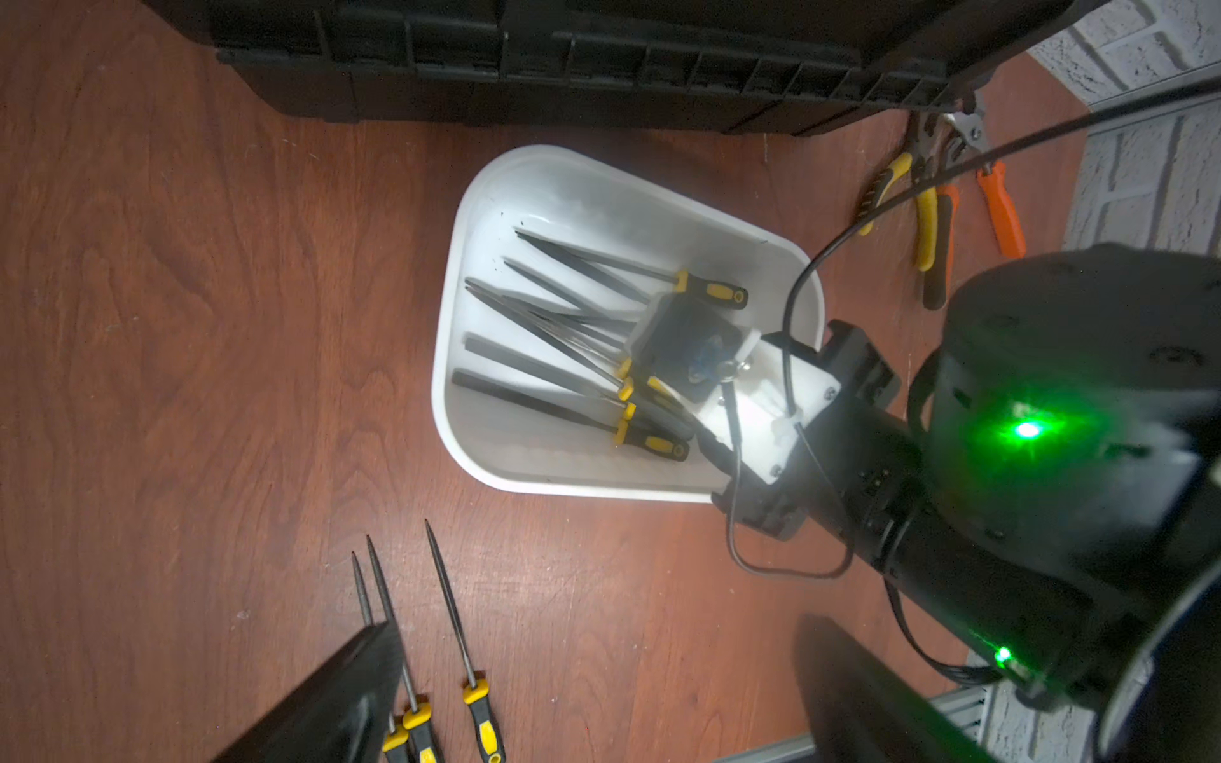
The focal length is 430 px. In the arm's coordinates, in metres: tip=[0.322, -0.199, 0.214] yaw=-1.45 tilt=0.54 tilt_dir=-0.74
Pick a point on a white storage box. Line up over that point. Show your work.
White storage box: pixel (544, 189)
Going straight down, the gripper lands at: (489, 464)
Gap right in the picture ≈ 0.040 m
Gap up in the picture ≈ 0.138 m
Picture right, in the arm's axes = (cos(yaw), sin(yaw)) = (cos(-1.45), sin(-1.45)) = (0.121, -0.993)
Picture up, in the arm's axes = (-sin(yaw), cos(yaw)) = (0.993, 0.121)
Move = gap right × picture right + gap up × picture up = 0.040 × (0.121, -0.993) + 0.138 × (0.993, 0.121) = (0.142, -0.023) m
Target = tip + move = (0.322, -0.199) + (0.142, -0.023) = (0.464, -0.222) m
Distance to move = √(0.142² + (-0.023)²) = 0.144 m
Lined up before the move (within 0.02 m)? 0.144 ≥ 0.02, so no
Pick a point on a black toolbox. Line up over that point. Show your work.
Black toolbox: pixel (795, 67)
Going straight down, the gripper lands at: (489, 464)
Gap right in the picture ≈ 0.142 m
Gap up in the picture ≈ 0.180 m
Picture right, in the arm's axes = (cos(yaw), sin(yaw)) = (cos(-1.45), sin(-1.45)) = (0.121, -0.993)
Picture up, in the arm's axes = (-sin(yaw), cos(yaw)) = (0.993, 0.121)
Move = gap right × picture right + gap up × picture up = 0.142 × (0.121, -0.993) + 0.180 × (0.993, 0.121) = (0.196, -0.119) m
Target = tip + move = (0.322, -0.199) + (0.196, -0.119) = (0.518, -0.318) m
Distance to move = √(0.196² + (-0.119)²) = 0.229 m
Lined up before the move (within 0.02 m)? 0.229 ≥ 0.02, so no
